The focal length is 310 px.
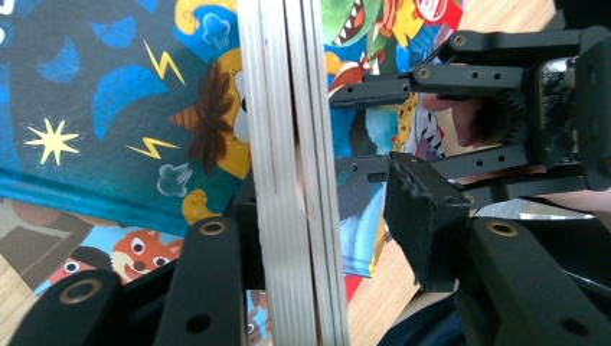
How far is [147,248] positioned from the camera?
0.498ft

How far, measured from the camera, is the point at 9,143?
0.12 m

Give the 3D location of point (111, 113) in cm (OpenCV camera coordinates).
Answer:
(-8.1, -2.5, 13.1)

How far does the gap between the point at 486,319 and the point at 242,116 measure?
0.13 metres

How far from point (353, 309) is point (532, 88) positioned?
194 millimetres

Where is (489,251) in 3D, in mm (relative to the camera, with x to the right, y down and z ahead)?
(38, 16, 64)

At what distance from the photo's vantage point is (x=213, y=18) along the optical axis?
14.5cm

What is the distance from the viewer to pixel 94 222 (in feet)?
0.46

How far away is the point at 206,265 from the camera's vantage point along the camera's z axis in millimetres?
62

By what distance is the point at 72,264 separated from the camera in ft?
0.45

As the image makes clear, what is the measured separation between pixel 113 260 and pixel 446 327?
29.7 centimetres

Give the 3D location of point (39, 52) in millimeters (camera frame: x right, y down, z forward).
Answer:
(-100, -45, 117)

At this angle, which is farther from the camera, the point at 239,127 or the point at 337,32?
the point at 337,32

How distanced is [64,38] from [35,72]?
1.7 cm

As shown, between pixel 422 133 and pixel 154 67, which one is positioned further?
pixel 422 133

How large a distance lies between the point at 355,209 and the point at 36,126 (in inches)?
6.44

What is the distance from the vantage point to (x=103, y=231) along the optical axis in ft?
0.47

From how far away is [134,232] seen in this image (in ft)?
0.49

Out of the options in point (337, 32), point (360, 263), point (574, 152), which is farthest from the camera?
point (360, 263)

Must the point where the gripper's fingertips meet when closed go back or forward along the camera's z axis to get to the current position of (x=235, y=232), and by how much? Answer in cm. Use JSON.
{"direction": "back", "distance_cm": 4.0}

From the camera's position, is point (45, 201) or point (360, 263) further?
point (360, 263)

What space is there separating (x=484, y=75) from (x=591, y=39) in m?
0.04

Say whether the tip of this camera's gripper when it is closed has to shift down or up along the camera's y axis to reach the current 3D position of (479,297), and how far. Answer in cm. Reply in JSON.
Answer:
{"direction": "down", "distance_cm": 2.6}

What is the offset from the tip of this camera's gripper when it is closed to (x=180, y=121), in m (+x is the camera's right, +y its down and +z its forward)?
(-0.067, -0.026, 0.033)

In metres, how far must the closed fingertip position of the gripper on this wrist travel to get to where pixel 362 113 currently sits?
0.09

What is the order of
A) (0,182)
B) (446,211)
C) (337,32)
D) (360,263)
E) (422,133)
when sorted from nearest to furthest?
(446,211)
(0,182)
(337,32)
(360,263)
(422,133)

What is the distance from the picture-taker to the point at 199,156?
15.0cm
